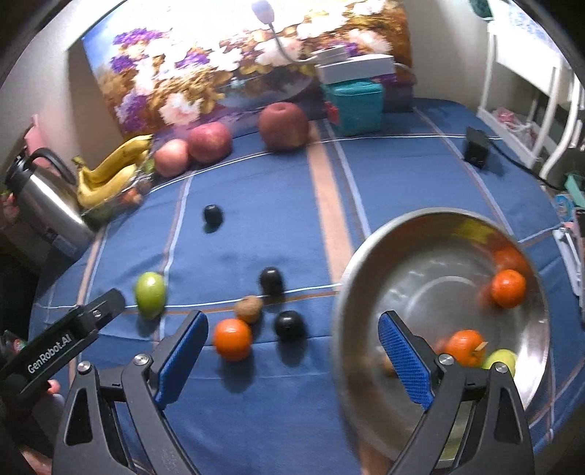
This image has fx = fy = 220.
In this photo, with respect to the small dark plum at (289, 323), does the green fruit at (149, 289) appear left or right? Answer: Left
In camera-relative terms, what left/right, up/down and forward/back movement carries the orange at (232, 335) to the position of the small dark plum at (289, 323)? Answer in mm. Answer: 45mm right, then 9mm up, then 6mm forward
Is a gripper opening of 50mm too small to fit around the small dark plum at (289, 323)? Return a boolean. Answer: False
